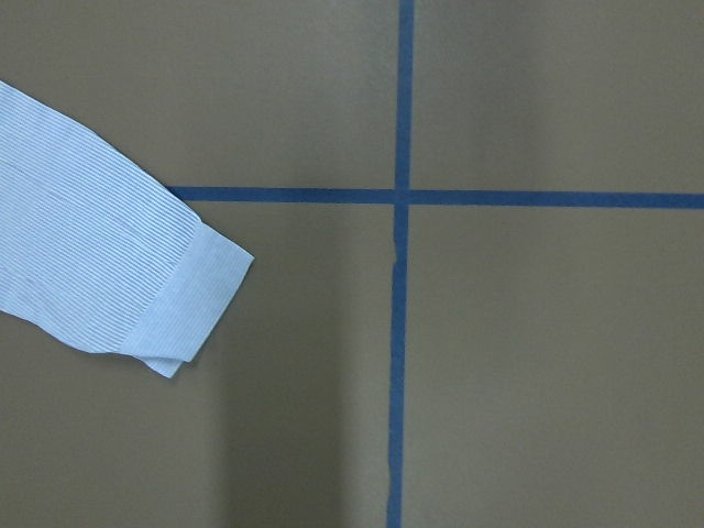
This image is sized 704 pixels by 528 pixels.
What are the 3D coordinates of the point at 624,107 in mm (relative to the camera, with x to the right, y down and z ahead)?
(176, -101, 330)

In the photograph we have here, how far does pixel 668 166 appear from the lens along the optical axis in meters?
0.33

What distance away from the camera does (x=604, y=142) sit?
331mm

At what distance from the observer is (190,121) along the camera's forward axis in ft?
1.17

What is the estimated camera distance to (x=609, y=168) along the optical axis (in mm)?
331

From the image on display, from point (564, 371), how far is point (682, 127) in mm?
175

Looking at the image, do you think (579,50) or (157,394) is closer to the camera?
(579,50)

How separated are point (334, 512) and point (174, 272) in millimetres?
198

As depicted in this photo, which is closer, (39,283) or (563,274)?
(563,274)

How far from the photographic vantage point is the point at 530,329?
0.34 meters

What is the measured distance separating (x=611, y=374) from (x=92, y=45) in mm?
422

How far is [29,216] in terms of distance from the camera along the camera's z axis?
0.37 m

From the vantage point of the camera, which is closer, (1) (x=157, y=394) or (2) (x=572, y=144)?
(2) (x=572, y=144)

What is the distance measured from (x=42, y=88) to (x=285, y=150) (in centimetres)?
18.5

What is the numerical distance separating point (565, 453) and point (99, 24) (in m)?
0.44

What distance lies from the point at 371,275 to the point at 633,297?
170mm

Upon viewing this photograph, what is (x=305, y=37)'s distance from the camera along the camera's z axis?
348mm

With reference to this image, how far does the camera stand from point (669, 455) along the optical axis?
0.33 metres

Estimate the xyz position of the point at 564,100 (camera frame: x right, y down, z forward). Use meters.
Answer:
(0.139, -0.106, 0.333)

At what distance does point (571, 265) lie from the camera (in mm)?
333

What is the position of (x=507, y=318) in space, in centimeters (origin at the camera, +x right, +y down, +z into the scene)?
(10.2, 3.7, 33.6)
